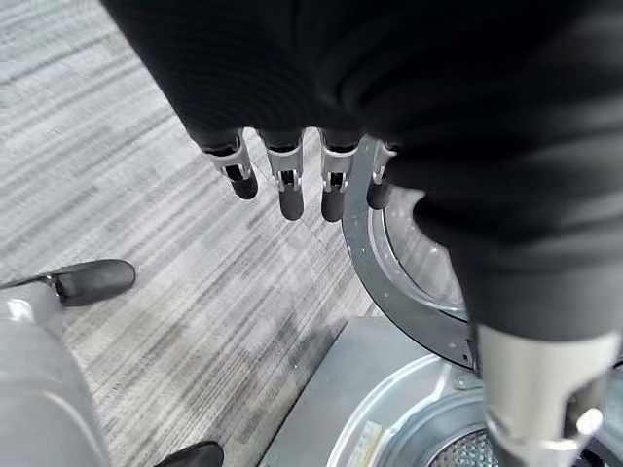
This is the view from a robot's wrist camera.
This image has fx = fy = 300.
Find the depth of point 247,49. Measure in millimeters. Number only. 54
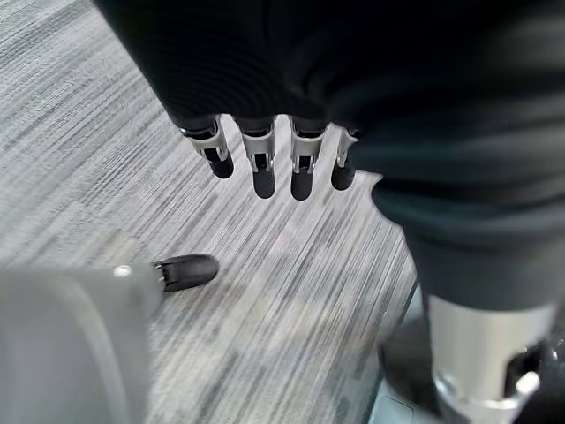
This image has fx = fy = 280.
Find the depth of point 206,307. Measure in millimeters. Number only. 513
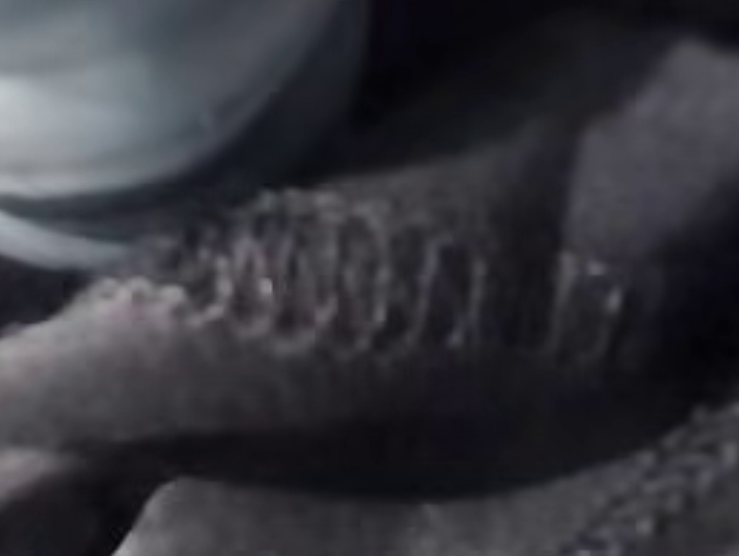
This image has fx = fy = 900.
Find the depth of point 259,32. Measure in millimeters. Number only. 63
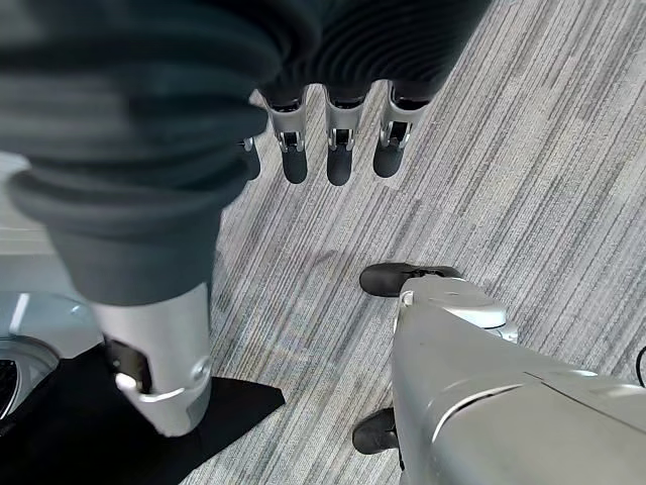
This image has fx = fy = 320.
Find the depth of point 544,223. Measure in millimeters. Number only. 547
